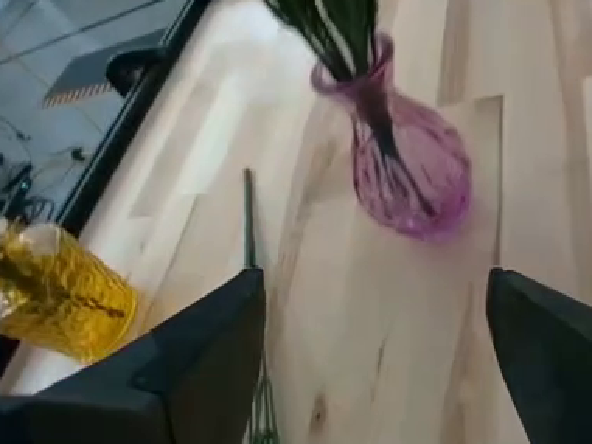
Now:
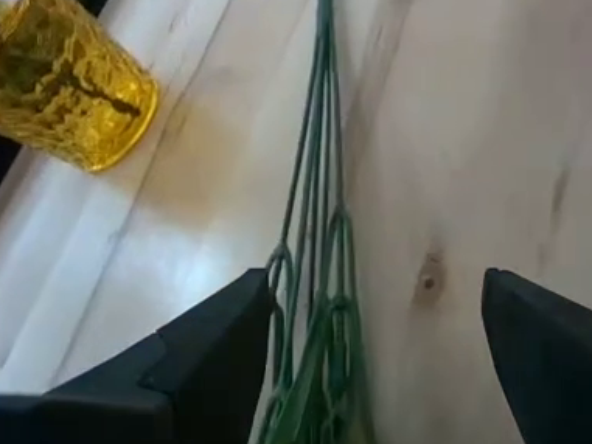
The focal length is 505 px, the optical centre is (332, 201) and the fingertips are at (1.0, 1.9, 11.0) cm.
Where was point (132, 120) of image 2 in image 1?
[119, 320]
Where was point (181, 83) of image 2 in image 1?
[153, 289]
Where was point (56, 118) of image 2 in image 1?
[68, 328]
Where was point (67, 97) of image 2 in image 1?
[77, 312]
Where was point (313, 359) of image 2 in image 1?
out of view
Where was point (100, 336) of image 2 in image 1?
out of view
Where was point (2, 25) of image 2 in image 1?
[41, 273]
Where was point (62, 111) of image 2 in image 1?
[73, 322]
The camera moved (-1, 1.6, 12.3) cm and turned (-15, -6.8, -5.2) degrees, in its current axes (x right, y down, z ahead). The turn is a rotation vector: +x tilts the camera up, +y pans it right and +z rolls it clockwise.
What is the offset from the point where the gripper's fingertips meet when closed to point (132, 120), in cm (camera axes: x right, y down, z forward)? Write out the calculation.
In image 1: (119, 320)
Lens distortion: small
Without the rotation = (119, 320) rotated by (15, 6.8, 5.2) degrees = (187, 168)
Parallax in x = 187 − 132 = 55 px
Pixels from centre = 187 − 332 = -145 px
Depth = (focal length × move right − pixels from centre × move ahead) ÷ parallax = (505 × (-1) − (-145) × 12.3) ÷ 55 = (-505 − (-1783.5)) ÷ 55 = 1278.5 ÷ 55 = 23.2 cm
Right of the camera = (x − centre x) × depth ÷ focal length = (132 − 332) × 23.2 ÷ 505 = -9.2 cm
Down from the camera = (y − centre y) × depth ÷ focal length = (120 − 201) × 23.2 ÷ 505 = -3.7 cm
Offset = (right, down, depth) − fingertips = (-9.2, -3.7, 23.2) − (1.0, 1.9, 11.0) = (-10.2, -5.6, 12.2) cm
Would the fingertips close on that exact spot? no
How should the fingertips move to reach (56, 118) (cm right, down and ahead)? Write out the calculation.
In image 1: (68, 328)
Lens distortion: small
Without the rotation = (68, 328) rotated by (15, 6.8, 5.2) degrees = (142, 170)
Parallax in x = 142 − 56 = 86 px
Pixels from centre = 142 − 332 = -190 px
Depth = (focal length × move right − pixels from centre × move ahead) ÷ parallax = (505 × (-1) − (-190) × 12.3) ÷ 86 = (-505 − (-2337)) ÷ 86 = 1832 ÷ 86 = 21.3 cm
Right of the camera = (x − centre x) × depth ÷ focal length = (56 − 332) × 21.3 ÷ 505 = -11.6 cm
Down from the camera = (y − centre y) × depth ÷ focal length = (118 − 201) × 21.3 ÷ 505 = -3.5 cm
Offset = (right, down, depth) − fingertips = (-11.6, -3.5, 21.3) − (1.0, 1.9, 11.0) = (-12.6, -5.4, 10.3) cm
Would the fingertips close on that exact spot? no
